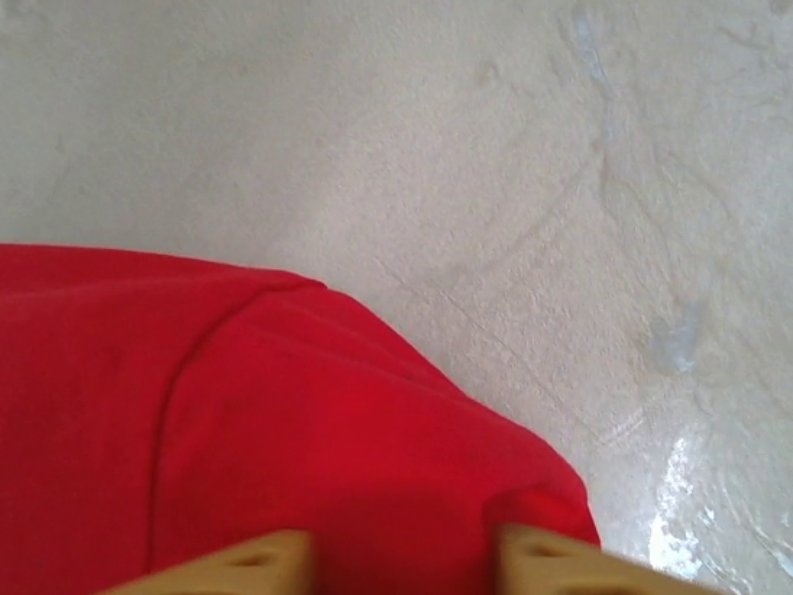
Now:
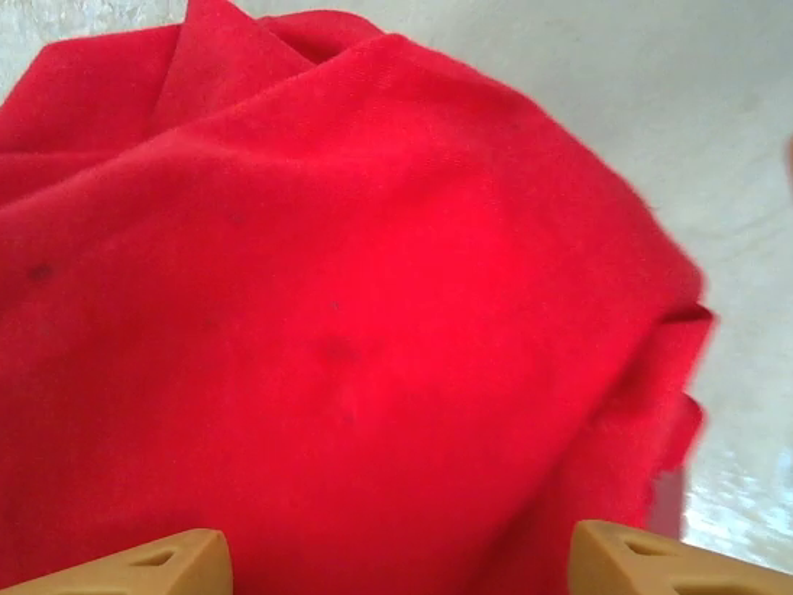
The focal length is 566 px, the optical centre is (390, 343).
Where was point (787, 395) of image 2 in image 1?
[638, 450]
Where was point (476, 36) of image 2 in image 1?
[116, 118]
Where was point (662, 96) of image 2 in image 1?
[370, 105]
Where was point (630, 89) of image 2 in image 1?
[327, 111]
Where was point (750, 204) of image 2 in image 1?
[521, 207]
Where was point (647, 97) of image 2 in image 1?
[352, 114]
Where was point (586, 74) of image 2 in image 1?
[267, 114]
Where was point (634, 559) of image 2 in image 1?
on the gripper
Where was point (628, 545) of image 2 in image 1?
on the gripper
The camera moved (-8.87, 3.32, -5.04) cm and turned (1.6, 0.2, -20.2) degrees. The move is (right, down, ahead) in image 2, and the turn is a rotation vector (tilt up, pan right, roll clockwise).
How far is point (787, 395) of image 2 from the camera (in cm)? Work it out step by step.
Match in image 1: (638, 450)
Lens distortion: small
Corrected for the turn = (638, 450) rotated by (-1.6, -0.2, 20.2) degrees = (582, 545)
Shift in x = 582 - 787 = -205 px
Pixels from centre = 582 - 390 = 192 px
Depth = (focal length * move right - pixels from centre * move ahead) / shift = (566 * (-8.87) - 192 * (-5.04)) / (-205) = (-5020.42 - (-967.68)) / (-205) = -4052.74 / (-205) = 19.8 cm
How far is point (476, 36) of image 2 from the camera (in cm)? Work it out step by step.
Match in image 1: (116, 118)
Lens distortion: small
Corrected for the turn = (116, 118) rotated by (-1.6, -0.2, 20.2) degrees = (208, 56)
Shift in x = 208 - 476 = -268 px
Pixels from centre = 208 - 390 = -182 px
Depth = (focal length * move right - pixels from centre * move ahead) / shift = (566 * (-8.87) - (-182) * (-5.04)) / (-268) = (-5020.42 - 917.28) / (-268) = -5937.7 / (-268) = 22.2 cm
